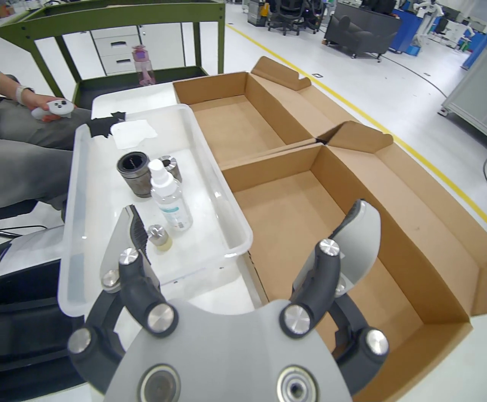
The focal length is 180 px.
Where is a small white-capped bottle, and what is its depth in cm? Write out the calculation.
Location: (166, 193)
Endpoints: (154, 200), (181, 190)
Apparent span = sqrt((181 - 154)^2 + (200 - 190)^2) = 29 px
Real span ≈ 3.6 cm
Distance = focal length * real span / apparent span = 180 * 3.6 / 29 = 22.3 cm
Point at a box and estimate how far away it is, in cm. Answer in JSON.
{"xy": [293, 187], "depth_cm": 36.3}
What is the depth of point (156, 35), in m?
1.561
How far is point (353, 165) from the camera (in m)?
0.327
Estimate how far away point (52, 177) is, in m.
0.487
